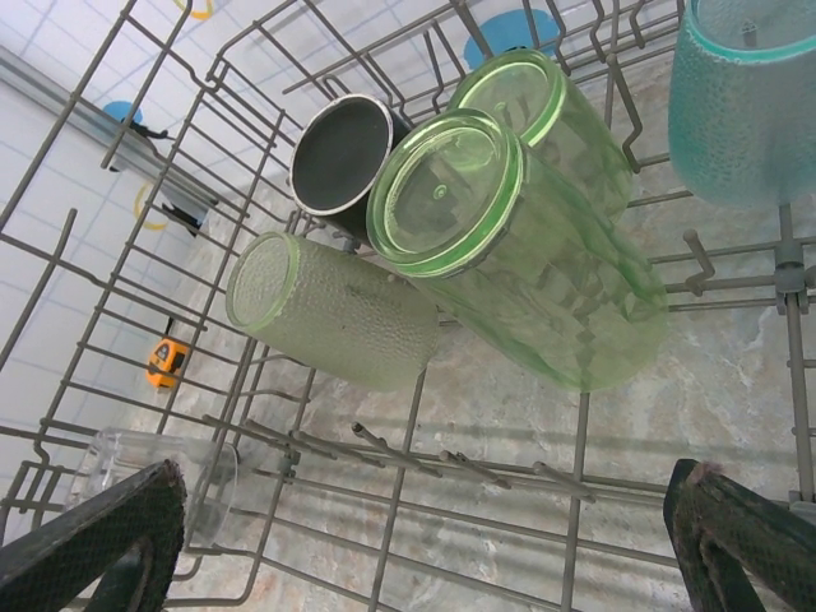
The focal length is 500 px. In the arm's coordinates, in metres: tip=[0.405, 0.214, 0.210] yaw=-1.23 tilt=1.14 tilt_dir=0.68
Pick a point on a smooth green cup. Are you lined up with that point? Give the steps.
Smooth green cup: pixel (510, 242)
Where the gripper would land if lowered vertically: (673, 571)
Offset right in the picture ≈ 0.010 m (measured parallel to the ground, though from here the point appears left of the landing spot)
Offset up in the picture ≈ 0.080 m
Picture right, in the arm's axes = (cos(yaw), sin(yaw)) = (cos(-1.23), sin(-1.23)) = (0.334, -0.942)
Picture up, in the arm's axes = (-sin(yaw), cos(yaw)) = (0.942, 0.334)
Move = offset right × picture right + offset up × picture up = 0.010 × (0.334, -0.942) + 0.080 × (0.942, 0.334) = (0.079, 0.017) m
Target = tip + move = (0.405, 0.214) + (0.079, 0.017) = (0.484, 0.231) m
Distance to move = √(0.079² + 0.017²) = 0.081 m
Lined up (within 0.02 m)? 0.081 ≥ 0.02, so no
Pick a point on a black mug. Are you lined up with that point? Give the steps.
Black mug: pixel (339, 156)
Where the gripper would land if lowered vertically: (673, 571)
Offset right in the picture ≈ -0.101 m
Offset up in the picture ≈ 0.219 m
Picture right, in the arm's axes = (cos(yaw), sin(yaw)) = (cos(-1.23), sin(-1.23)) = (0.334, -0.942)
Picture up, in the arm's axes = (-sin(yaw), cos(yaw)) = (0.942, 0.334)
Move = offset right × picture right + offset up × picture up = -0.101 × (0.334, -0.942) + 0.219 × (0.942, 0.334) = (0.173, 0.168) m
Target = tip + move = (0.405, 0.214) + (0.173, 0.168) = (0.578, 0.382) m
Distance to move = √(0.173² + 0.168²) = 0.241 m
Lined up (within 0.02 m)? 0.241 ≥ 0.02, so no
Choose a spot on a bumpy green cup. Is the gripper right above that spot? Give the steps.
Bumpy green cup: pixel (332, 313)
Where the gripper would land if lowered vertically: (673, 571)
Offset right in the picture ≈ -0.112 m
Offset up in the picture ≈ 0.119 m
Picture right, in the arm's axes = (cos(yaw), sin(yaw)) = (cos(-1.23), sin(-1.23)) = (0.334, -0.942)
Picture up, in the arm's axes = (-sin(yaw), cos(yaw)) = (0.942, 0.334)
Move = offset right × picture right + offset up × picture up = -0.112 × (0.334, -0.942) + 0.119 × (0.942, 0.334) = (0.075, 0.145) m
Target = tip + move = (0.405, 0.214) + (0.075, 0.145) = (0.480, 0.359) m
Distance to move = √(0.075² + 0.145²) = 0.163 m
Lined up (within 0.02 m)? 0.163 ≥ 0.02, so no
